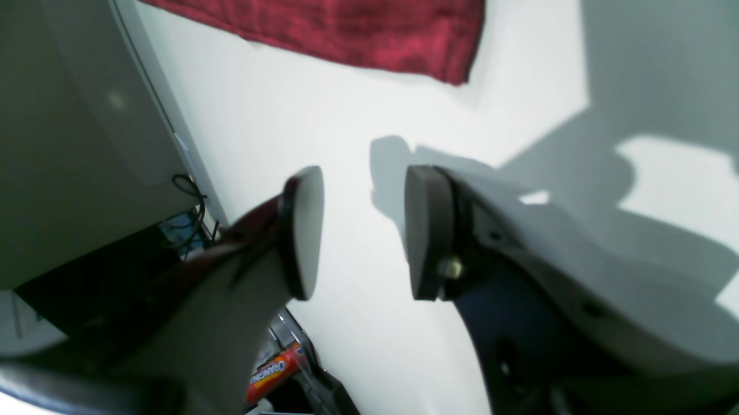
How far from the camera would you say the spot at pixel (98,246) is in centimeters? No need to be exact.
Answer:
67
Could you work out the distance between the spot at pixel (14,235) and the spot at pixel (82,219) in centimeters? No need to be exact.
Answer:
10
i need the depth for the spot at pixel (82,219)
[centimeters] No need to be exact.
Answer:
62
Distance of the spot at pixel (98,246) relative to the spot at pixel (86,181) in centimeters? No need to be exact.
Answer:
16
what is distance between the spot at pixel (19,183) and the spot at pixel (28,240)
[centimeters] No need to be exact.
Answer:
12
